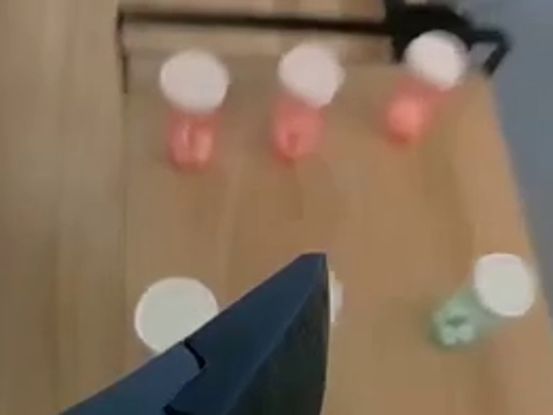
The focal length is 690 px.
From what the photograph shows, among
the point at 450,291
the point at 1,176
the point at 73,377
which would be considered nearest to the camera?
the point at 450,291

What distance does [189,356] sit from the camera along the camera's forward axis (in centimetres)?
7.4

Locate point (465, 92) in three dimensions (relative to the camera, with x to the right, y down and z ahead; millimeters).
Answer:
(107, -65, 376)

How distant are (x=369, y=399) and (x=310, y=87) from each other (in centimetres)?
13.6

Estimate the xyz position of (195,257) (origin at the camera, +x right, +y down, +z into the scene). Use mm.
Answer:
(-34, 22, 317)

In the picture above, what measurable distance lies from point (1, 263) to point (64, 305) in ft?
0.16

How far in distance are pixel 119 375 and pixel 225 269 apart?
15.8 centimetres

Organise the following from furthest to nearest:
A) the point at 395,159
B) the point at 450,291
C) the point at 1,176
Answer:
the point at 1,176 → the point at 395,159 → the point at 450,291

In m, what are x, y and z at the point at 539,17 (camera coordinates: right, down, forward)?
(0.737, -0.533, 1.814)

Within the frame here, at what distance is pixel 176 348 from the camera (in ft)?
0.25

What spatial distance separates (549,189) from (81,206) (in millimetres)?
1342

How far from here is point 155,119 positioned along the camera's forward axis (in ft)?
1.13

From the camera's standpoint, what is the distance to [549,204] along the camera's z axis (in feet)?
5.09

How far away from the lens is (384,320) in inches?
12.45

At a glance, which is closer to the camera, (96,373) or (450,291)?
(450,291)

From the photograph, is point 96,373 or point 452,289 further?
point 96,373

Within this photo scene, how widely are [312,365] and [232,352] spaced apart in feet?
0.07

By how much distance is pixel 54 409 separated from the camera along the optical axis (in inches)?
16.79

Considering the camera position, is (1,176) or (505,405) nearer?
(505,405)

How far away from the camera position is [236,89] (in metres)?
0.36

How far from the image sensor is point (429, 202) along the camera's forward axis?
34.5cm

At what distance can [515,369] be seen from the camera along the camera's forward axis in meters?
0.31

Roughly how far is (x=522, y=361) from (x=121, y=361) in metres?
0.24
